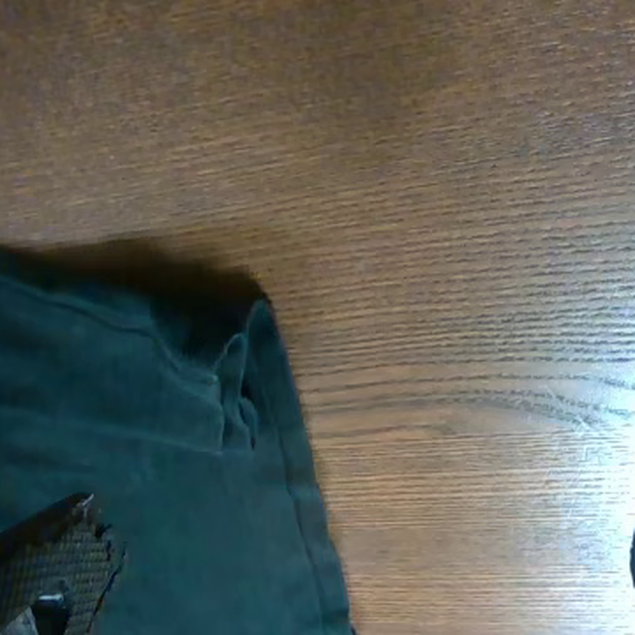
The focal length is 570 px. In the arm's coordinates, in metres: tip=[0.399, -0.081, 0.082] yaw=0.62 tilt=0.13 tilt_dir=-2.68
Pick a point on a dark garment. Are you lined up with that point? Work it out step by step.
Dark garment: pixel (20, 387)
Spot straight below the gripper: (409, 313)
Error right in the picture ≈ -0.142 m
Error up in the picture ≈ -0.039 m
Picture right, in the arm's axes = (cos(yaw), sin(yaw)) = (cos(0.62), sin(0.62)) = (0.814, 0.581)
Picture up, in the arm's axes = (-sin(yaw), cos(yaw)) = (-0.581, 0.814)
Move = error right · picture right + error up · picture up = -0.142 · (0.814, 0.581) + (-0.039) · (-0.581, 0.814) = (-0.093, -0.114) m
New position = tip + move = (0.399, -0.081) + (-0.093, -0.114) = (0.306, -0.195) m
Length of the move = √((-0.093)² + (-0.114)²) = 0.147 m
Lined up (within 0.02 m)? 0.147 ≥ 0.02, so no
